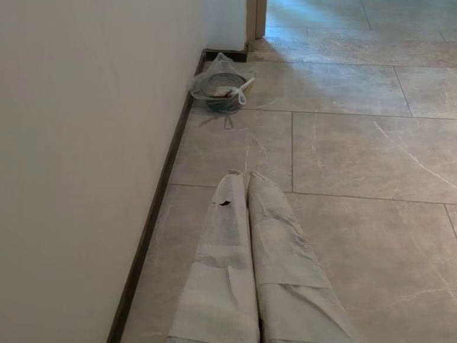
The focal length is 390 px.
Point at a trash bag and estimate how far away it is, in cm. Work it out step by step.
Position in the image: (220, 87)
Opposite edges: (208, 107), (234, 64)
Size in the image = √((234 − 208)² + (107 − 64)²) = 50 px
Actual size ≈ 17.9 cm
Depth = focal length × actual size ÷ size in the image = 390 × 17.9 ÷ 50 = 139.6 cm
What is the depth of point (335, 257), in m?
0.946
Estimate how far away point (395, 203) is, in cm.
106.2
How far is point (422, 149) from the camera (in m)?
1.213
